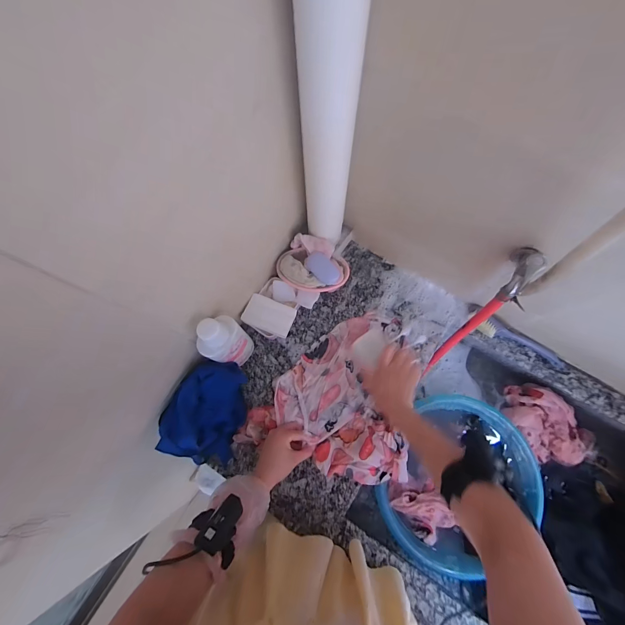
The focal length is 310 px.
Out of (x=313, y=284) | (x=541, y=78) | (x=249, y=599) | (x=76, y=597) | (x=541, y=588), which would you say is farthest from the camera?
(x=76, y=597)

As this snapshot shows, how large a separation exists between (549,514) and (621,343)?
48.6cm

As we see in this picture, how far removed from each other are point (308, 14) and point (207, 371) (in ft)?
1.693

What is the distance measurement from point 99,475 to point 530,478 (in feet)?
2.762

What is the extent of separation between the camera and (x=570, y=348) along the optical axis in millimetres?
882

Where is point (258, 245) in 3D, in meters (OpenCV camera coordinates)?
(-0.100, -0.125, 0.573)

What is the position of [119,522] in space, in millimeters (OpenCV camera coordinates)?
(-565, 617, 898)

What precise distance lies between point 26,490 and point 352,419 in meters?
0.504

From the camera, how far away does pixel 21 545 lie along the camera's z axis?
16.13 inches

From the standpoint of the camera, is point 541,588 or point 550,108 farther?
point 550,108

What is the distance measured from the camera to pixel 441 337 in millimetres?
697

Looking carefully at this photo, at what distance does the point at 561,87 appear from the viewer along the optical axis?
326 millimetres

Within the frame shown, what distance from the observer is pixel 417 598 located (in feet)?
1.841

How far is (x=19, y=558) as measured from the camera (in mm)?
419

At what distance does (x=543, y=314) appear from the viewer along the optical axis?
0.933 meters

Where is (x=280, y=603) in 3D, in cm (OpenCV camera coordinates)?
(-4.1, 37.7, 39.6)

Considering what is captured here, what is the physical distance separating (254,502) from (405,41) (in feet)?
2.219

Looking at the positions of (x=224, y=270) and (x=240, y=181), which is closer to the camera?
(x=240, y=181)

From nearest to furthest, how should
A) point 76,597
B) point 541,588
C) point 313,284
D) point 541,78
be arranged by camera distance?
point 541,588, point 541,78, point 313,284, point 76,597

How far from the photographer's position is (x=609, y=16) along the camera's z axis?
0.289 meters

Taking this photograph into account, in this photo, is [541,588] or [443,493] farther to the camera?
[443,493]

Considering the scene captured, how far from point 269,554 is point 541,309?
3.173 feet

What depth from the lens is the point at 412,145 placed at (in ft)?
1.472
